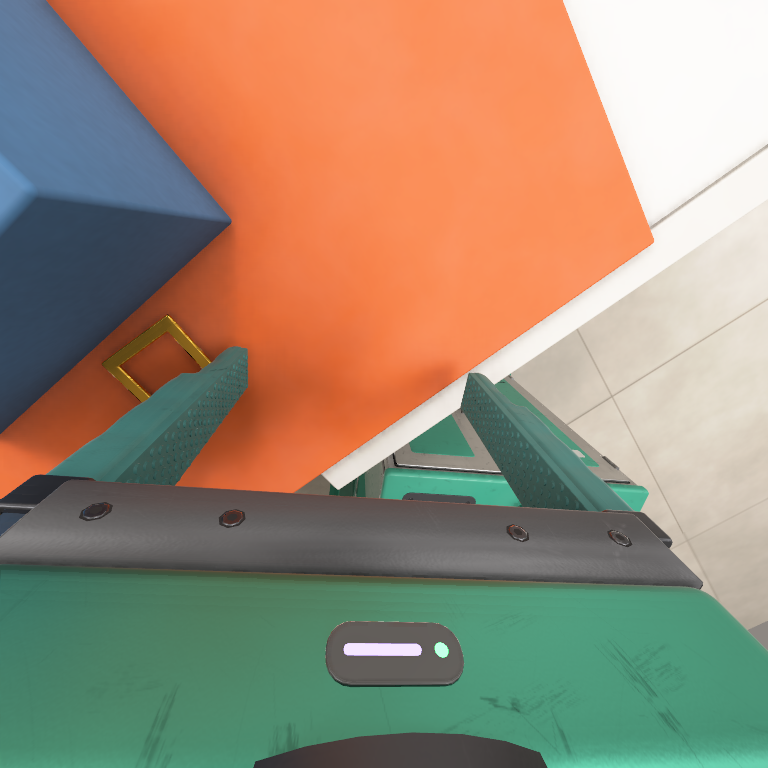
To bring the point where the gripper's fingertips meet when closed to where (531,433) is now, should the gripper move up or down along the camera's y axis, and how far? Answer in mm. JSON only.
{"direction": "down", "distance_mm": 23}

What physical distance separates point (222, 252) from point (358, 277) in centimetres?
7.8

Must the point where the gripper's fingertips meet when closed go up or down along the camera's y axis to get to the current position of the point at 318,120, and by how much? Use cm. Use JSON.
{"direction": "up", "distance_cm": 13.3}

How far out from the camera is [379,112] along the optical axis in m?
0.179

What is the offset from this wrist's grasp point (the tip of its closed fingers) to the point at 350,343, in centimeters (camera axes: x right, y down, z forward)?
(-0.7, -2.3, 1.7)

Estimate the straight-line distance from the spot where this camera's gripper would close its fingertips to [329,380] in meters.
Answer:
0.034

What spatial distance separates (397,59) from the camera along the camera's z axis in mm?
172

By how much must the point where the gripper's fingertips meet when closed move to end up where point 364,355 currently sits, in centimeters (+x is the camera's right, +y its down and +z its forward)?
(0.1, -1.6, 2.1)

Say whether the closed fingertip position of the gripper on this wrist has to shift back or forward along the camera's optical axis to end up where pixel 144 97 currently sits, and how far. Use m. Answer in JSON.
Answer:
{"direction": "back", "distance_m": 0.038}

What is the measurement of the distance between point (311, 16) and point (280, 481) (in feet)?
0.880

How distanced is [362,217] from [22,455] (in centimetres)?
27.8

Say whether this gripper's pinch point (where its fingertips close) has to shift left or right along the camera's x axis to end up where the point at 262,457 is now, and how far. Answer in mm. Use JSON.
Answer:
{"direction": "left", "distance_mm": 74}

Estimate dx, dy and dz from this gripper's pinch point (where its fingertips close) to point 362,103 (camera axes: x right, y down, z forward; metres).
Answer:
(0.003, -0.140, -0.031)

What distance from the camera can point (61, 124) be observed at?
0.099 m

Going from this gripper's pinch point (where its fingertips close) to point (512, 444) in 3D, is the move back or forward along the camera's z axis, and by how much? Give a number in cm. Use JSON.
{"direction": "back", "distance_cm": 5.9}

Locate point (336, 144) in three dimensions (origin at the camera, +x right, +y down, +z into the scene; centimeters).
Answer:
(-2.5, -12.6, 18.3)

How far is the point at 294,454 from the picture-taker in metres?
0.253

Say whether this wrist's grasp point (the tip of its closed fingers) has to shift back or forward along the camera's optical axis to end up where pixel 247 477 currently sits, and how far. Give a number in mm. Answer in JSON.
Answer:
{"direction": "forward", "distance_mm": 50}

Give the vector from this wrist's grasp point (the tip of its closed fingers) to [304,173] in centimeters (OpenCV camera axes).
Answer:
(-2.9, -11.0, -2.1)

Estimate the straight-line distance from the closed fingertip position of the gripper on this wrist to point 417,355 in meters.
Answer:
0.046
